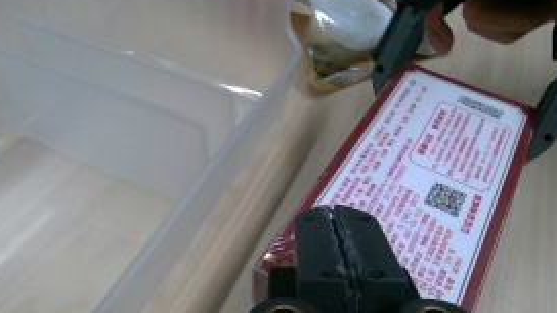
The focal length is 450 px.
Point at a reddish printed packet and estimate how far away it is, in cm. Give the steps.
Location: (424, 168)
Opposite edges: (320, 177), (496, 238)
Size in the image = sqrt((496 - 320)^2 + (238 - 177)^2) = 186 px
Real size: about 5.8 cm
Distance from the camera = focal length * real size / size in the image = 450 * 5.8 / 186 = 14.0 cm
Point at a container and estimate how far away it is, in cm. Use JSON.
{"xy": [70, 88], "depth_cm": 20.5}
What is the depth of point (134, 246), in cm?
22.0
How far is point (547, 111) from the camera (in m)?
0.167
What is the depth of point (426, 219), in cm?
13.9
